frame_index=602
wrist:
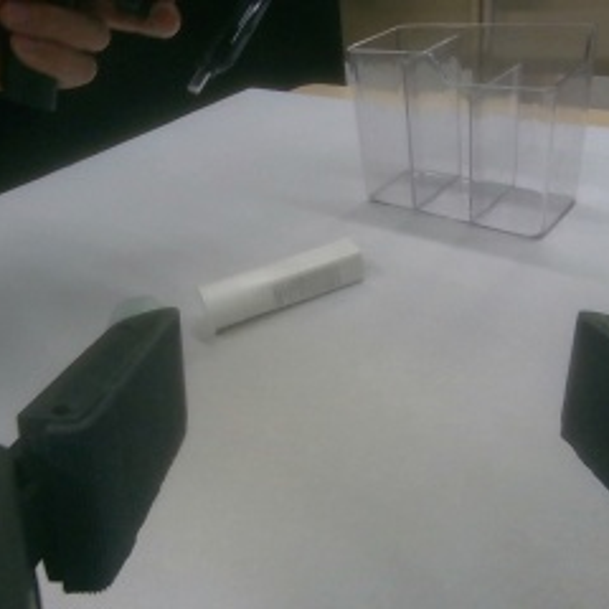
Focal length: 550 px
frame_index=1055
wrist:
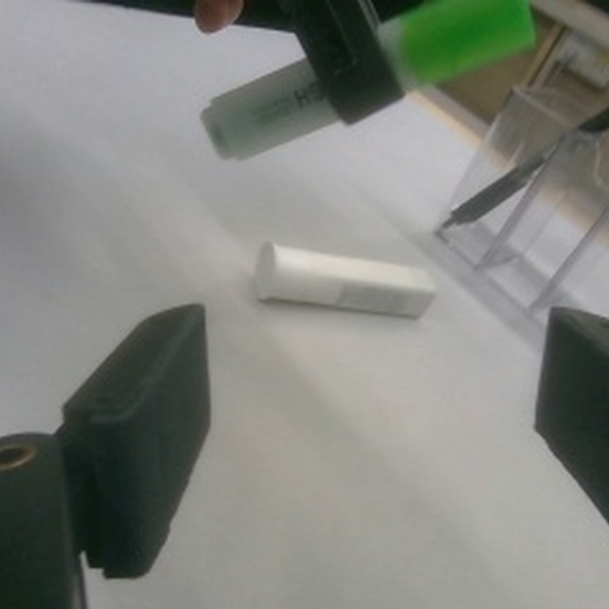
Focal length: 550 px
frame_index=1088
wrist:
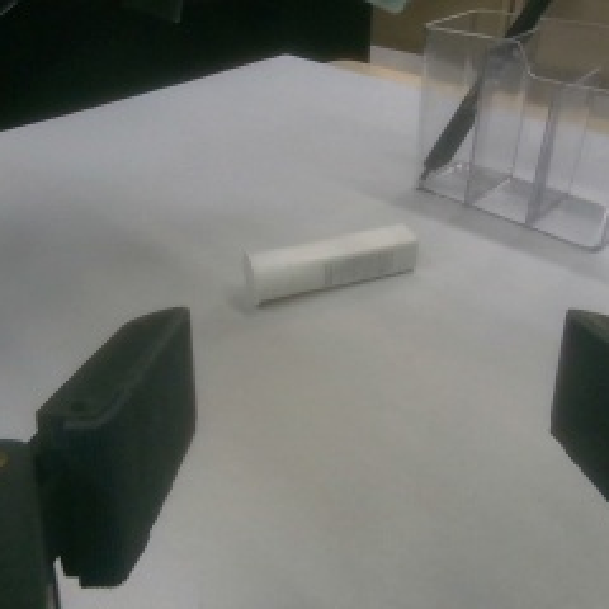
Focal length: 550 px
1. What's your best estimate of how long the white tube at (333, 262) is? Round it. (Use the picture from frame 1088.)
About 0.09 metres, I think.
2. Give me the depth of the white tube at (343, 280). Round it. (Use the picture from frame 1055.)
Approximately 0.26 metres.
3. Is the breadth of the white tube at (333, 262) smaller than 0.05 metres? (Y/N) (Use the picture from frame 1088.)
Y
